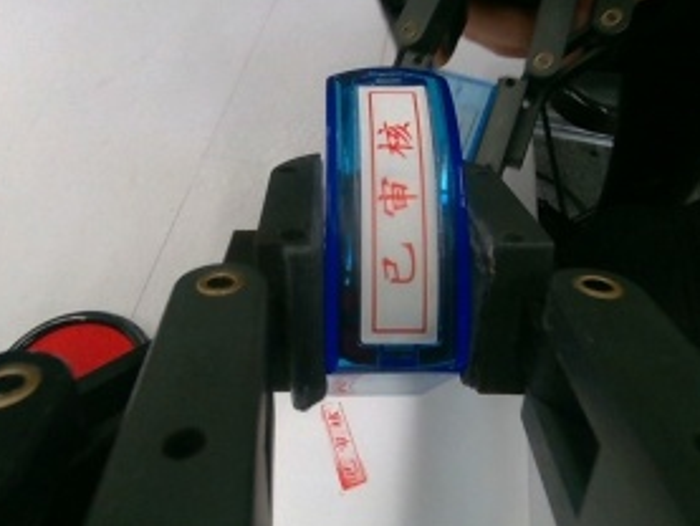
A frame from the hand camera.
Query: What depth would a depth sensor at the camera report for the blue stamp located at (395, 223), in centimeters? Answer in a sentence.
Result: From the lens, the blue stamp located at (395, 223) is about 9.3 cm away.
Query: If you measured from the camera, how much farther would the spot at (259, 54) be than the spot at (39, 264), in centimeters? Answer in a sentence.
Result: From the camera, the spot at (259, 54) is more distant than the spot at (39, 264) by 11.3 cm.
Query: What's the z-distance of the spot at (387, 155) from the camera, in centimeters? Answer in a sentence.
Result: As far as I can tell, the spot at (387, 155) is 9.6 cm from the camera.
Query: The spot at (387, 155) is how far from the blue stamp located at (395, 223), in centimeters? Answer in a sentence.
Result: Going straight from the blue stamp located at (395, 223) to the spot at (387, 155) covers 1.2 cm.
